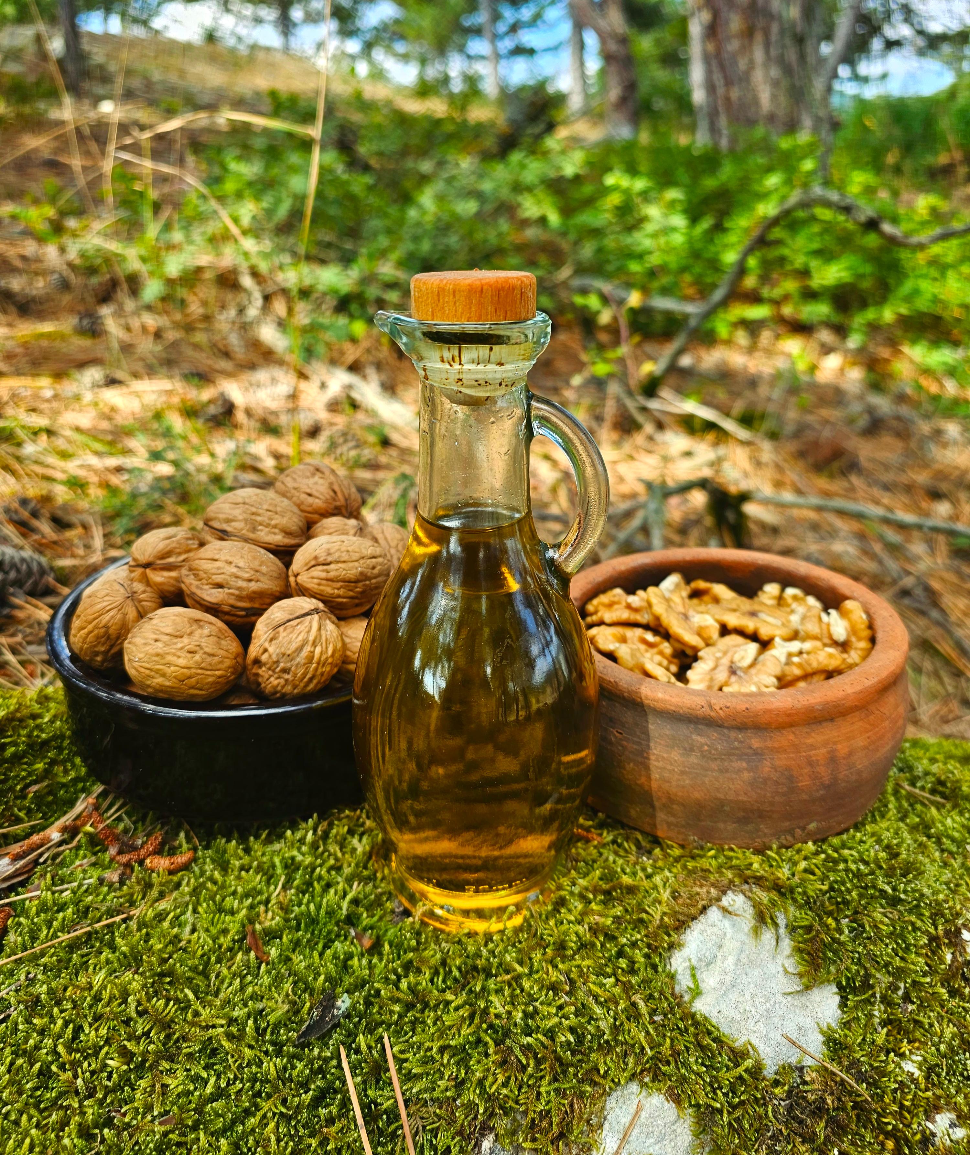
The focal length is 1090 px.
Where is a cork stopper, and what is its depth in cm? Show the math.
Position in the image: (474, 296)
Edges: (411, 296), (535, 296)
Apparent size = 535 - 411 = 124 px
True size ~ 3.3 cm
Distance from the camera = focal length * true size / apparent size = 1090 * 3.3 / 124 = 29.0 cm
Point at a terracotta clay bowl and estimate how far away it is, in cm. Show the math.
Position in the image: (746, 735)
Edges: (600, 723), (905, 721)
Apparent size = sqrt((905 - 600)**2 + (723 - 721)**2) = 305 px
True size ~ 10.0 cm
Distance from the camera = focal length * true size / apparent size = 1090 * 10.0 / 305 = 35.7 cm
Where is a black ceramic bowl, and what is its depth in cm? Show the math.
Position in the image: (209, 745)
Edges: (68, 706), (359, 789)
Apparent size = sqrt((359 - 68)**2 + (789 - 706)**2) = 303 px
True size ~ 10.0 cm
Distance from the camera = focal length * true size / apparent size = 1090 * 10.0 / 303 = 36.0 cm
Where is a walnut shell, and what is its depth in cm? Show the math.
Position in the image: (183, 655)
Edges: (125, 650), (245, 661)
Apparent size = sqrt((245 - 125)**2 + (661 - 650)**2) = 121 px
True size ~ 3.9 cm
Distance from the camera = focal length * true size / apparent size = 1090 * 3.9 / 121 = 35.1 cm
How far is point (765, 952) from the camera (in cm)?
34.2
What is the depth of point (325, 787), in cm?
37.5
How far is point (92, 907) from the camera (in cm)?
35.7
